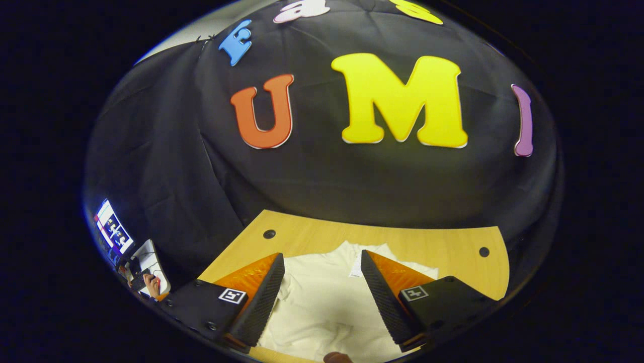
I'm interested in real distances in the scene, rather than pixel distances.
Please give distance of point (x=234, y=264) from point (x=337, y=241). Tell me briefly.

Roughly 16.0 inches in a straight line.

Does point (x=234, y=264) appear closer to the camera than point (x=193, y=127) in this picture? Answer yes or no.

yes

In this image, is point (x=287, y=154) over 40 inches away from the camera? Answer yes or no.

no

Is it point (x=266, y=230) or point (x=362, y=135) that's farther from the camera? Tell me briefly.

Probably point (x=266, y=230).

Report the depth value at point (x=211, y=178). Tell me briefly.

27.6 inches.

